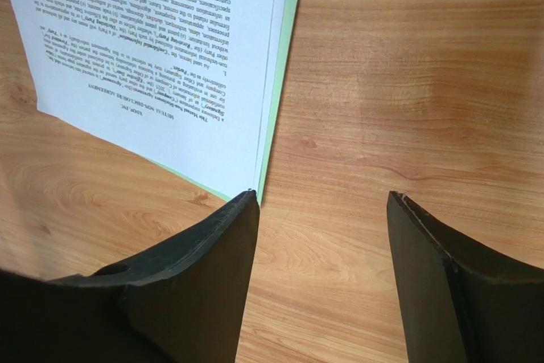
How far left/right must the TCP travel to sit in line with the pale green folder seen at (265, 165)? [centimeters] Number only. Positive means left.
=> 3.5
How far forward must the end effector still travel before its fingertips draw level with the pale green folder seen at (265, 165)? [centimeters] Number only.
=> 6.1
